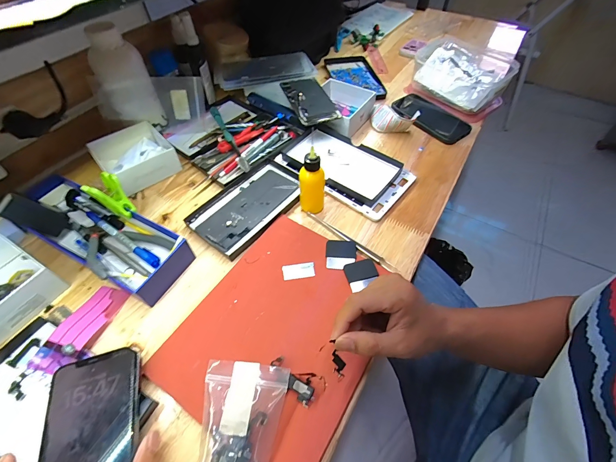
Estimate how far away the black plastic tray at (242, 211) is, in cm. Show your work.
Edge pixels: (207, 243), (287, 170)
True size across the view ≈ 16.4 cm
Size in the image = √((287 - 207)² + (243 - 170)²) = 108 px
Focal length ≈ 300 px
Distance from the camera = focal length × true size / size in the image = 300 × 16.4 / 108 = 45.6 cm
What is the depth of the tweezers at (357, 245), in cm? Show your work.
Edge pixels: (307, 212), (396, 272)
True size across the view ≈ 15.0 cm
Size in the image = √((396 - 307)² + (272 - 212)²) = 107 px
Distance from the camera = focal length × true size / size in the image = 300 × 15.0 / 107 = 42.1 cm
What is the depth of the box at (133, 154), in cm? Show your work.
Edge pixels: (102, 170), (166, 139)
True size across the view ≈ 11.8 cm
Size in the image = √((166 - 102)² + (170 - 139)²) = 71 px
Distance from the camera = focal length × true size / size in the image = 300 × 11.8 / 71 = 49.9 cm
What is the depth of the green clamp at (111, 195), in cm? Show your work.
Edge pixels: (82, 185), (130, 218)
True size across the view ≈ 7.5 cm
Size in the image = √((130 - 82)² + (218 - 185)²) = 58 px
Distance from the camera = focal length × true size / size in the image = 300 × 7.5 / 58 = 38.8 cm
